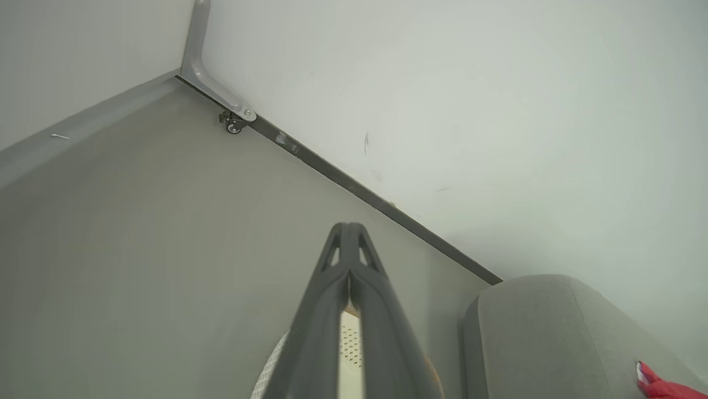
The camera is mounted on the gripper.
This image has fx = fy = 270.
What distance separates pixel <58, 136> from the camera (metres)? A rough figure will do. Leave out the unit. 0.46
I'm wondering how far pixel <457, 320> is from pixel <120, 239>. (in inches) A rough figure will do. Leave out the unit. 32
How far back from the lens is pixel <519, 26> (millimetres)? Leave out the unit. 511
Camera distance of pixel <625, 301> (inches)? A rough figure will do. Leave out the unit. 36
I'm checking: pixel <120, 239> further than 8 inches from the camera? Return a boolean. true
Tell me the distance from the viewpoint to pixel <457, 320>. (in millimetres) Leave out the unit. 778
